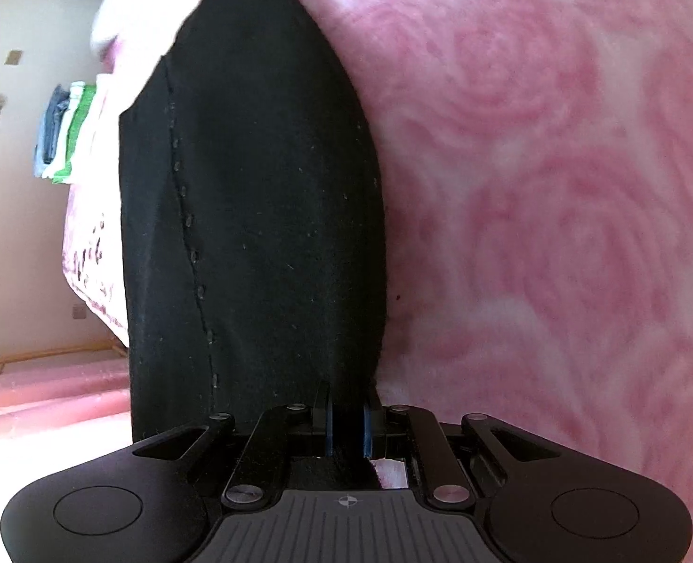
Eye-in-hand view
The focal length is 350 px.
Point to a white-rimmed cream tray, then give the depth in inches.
Not found
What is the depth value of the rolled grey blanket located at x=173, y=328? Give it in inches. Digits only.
Not in view
Give the pixel coordinates of any blanket.
x=560, y=217
Straight-line distance, the point at x=463, y=371 to the point at x=568, y=226? Give it in inches. Digits only.
4.1
